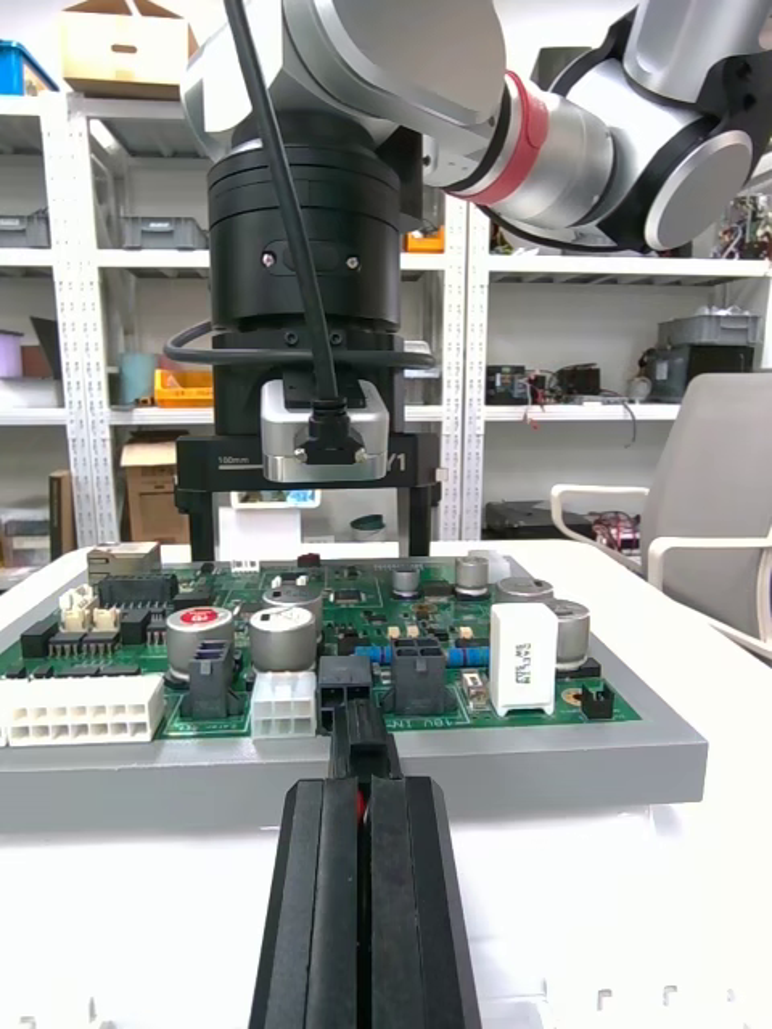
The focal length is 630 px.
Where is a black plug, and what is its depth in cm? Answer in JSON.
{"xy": [330, 434], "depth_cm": 18.4}
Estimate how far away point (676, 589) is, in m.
1.198
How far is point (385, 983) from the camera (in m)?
0.071
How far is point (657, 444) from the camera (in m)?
2.742
